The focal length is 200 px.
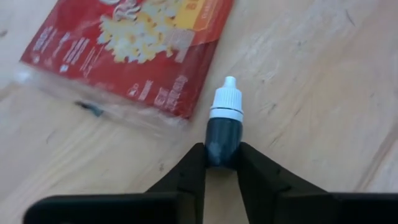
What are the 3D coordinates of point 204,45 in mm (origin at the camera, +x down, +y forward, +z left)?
(-35, 103, -2)

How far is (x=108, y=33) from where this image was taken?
0.348ft

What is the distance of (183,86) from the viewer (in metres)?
0.097

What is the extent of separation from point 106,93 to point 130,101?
0.014m

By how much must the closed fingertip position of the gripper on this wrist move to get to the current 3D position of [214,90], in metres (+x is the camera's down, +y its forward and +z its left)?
(-0.032, 0.003, 0.003)

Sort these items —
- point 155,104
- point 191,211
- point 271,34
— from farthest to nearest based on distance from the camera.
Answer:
point 271,34
point 155,104
point 191,211

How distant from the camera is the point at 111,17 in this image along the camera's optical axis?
10.9 centimetres

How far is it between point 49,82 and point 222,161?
10.1 cm

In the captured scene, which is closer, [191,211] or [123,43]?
[191,211]

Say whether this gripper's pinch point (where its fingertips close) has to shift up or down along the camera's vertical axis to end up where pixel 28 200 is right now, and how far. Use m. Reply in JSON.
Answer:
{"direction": "down", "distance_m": 0.023}

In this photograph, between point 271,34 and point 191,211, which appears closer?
point 191,211

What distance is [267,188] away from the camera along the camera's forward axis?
0.064m

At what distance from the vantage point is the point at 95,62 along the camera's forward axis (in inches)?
4.00

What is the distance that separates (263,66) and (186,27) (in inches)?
1.93

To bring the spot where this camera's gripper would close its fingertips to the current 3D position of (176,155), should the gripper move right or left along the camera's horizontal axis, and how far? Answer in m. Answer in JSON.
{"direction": "left", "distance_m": 0.023}

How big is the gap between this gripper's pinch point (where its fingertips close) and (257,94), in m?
0.037

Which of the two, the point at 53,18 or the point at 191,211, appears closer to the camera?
the point at 191,211

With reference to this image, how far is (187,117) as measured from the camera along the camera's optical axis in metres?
0.099

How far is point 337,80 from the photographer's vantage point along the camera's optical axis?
11.5 cm

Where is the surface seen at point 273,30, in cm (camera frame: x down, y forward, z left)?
(-5.1, 12.3, -4.5)

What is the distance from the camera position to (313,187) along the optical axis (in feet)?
0.199

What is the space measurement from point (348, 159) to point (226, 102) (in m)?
0.071

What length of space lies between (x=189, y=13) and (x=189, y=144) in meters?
0.070

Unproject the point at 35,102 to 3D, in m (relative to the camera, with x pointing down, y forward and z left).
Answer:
(-0.007, 0.111, 0.092)

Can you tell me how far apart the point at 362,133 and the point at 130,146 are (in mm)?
124

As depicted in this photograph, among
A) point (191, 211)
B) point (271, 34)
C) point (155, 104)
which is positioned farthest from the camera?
point (271, 34)

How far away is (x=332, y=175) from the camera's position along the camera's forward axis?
0.334ft
